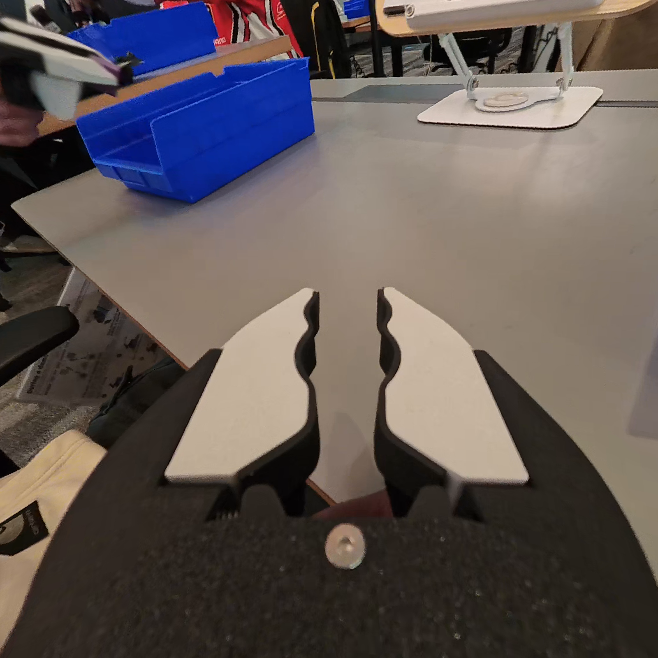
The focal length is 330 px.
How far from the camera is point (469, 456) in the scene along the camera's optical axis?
0.065 meters

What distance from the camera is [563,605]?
4.3 centimetres

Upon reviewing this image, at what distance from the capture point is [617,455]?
0.475ft

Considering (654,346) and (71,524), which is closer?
(71,524)

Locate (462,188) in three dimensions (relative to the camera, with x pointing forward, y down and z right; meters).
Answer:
(0.335, -0.148, 0.143)

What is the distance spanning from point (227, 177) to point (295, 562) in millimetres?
508

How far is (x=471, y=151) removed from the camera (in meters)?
0.393

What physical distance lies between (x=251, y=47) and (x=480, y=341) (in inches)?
38.39

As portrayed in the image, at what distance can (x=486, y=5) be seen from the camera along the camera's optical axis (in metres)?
0.331

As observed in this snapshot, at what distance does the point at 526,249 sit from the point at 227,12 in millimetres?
1502

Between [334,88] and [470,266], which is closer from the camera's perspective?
[470,266]

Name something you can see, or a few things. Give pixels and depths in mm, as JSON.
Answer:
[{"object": "white document stand", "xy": [510, 105], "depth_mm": 446}, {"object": "smooth grey table", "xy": [446, 221], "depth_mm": 301}]

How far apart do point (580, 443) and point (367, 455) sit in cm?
10.2

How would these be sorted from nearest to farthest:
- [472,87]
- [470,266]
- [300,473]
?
[300,473] → [470,266] → [472,87]

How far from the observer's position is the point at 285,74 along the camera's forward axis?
18.46 inches

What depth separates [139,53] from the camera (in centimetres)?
81.0

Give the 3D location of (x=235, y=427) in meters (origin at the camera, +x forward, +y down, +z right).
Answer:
(0.074, 0.021, -0.020)

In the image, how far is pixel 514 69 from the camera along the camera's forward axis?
2.203 m
